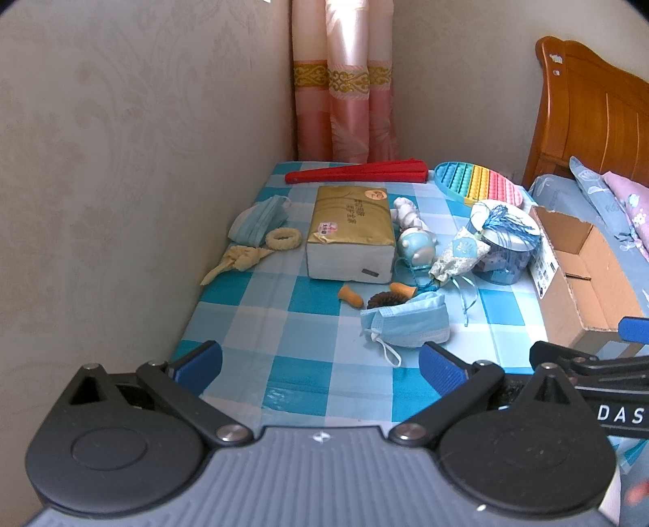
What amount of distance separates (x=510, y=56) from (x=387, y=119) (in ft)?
2.594

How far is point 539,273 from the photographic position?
321 millimetres

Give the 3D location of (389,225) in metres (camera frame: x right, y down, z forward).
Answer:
(0.078, -0.054, 0.340)

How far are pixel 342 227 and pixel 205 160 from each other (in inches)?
7.16

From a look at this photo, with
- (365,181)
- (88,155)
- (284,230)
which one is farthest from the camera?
(365,181)

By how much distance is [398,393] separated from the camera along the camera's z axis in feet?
0.822

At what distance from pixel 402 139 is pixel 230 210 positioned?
40.83 inches

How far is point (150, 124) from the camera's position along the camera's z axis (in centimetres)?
20.9

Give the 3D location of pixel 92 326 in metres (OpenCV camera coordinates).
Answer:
(-0.167, 0.040, 0.171)

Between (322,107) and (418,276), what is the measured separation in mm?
526

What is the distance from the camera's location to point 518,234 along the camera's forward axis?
1.001ft

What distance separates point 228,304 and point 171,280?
7.6 cm

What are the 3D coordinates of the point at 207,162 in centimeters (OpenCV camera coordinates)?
(-13.7, -13.2, 32.8)

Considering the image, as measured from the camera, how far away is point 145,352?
9.43 inches

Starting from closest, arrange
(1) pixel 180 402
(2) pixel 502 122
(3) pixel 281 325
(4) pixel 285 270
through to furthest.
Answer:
(1) pixel 180 402 → (3) pixel 281 325 → (4) pixel 285 270 → (2) pixel 502 122

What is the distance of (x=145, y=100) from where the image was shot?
19.4 cm

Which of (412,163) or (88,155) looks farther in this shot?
(412,163)

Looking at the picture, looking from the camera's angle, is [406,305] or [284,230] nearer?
[406,305]

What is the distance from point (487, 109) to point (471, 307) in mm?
1150

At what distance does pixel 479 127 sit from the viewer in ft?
3.543

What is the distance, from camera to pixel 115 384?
0.077m

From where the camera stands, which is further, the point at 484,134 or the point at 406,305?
the point at 484,134

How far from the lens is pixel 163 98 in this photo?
21.7cm
